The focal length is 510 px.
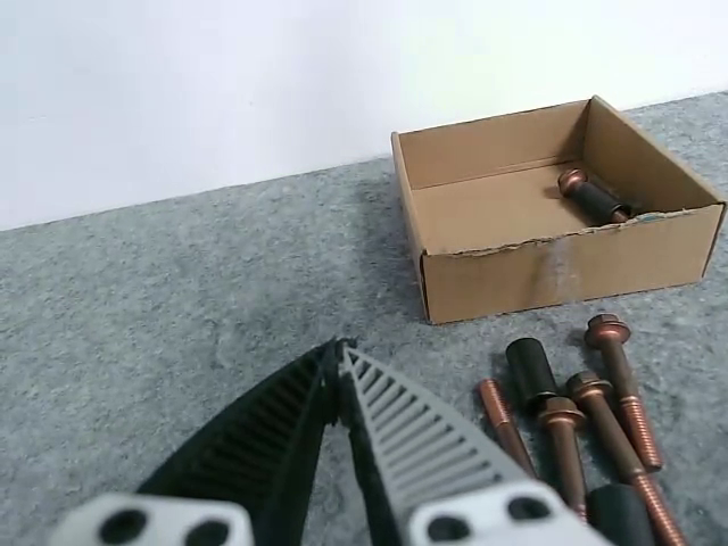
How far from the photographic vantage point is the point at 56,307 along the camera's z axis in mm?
362

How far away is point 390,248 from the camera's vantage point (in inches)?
13.85

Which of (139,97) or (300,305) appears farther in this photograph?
(139,97)

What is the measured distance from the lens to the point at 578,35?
16.39 inches

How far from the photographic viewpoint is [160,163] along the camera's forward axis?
0.451 meters

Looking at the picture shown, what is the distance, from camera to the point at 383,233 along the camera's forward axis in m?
0.367

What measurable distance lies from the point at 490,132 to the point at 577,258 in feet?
0.493

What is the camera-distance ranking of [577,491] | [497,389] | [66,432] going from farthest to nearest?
1. [66,432]
2. [497,389]
3. [577,491]

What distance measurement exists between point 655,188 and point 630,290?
0.226 feet

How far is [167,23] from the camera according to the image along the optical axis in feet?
1.264

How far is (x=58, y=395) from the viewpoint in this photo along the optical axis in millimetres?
294

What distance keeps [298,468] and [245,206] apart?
361 mm

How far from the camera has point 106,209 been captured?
1.552 feet

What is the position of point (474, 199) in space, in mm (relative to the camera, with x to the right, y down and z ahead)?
(81, -54, 376)

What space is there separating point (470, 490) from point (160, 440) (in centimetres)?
22.1

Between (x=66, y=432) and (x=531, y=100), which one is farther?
(x=531, y=100)

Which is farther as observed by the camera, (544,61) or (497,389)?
(544,61)

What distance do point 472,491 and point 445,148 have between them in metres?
0.332

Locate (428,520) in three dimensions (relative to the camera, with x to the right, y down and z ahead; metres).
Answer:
(0.009, 0.034, 0.072)

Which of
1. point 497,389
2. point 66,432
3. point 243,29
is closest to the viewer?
point 497,389

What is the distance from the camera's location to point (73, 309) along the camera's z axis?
0.356 m

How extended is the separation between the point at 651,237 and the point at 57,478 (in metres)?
0.315

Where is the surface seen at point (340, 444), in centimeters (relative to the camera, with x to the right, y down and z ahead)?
(-1.1, 7.9, 23.8)
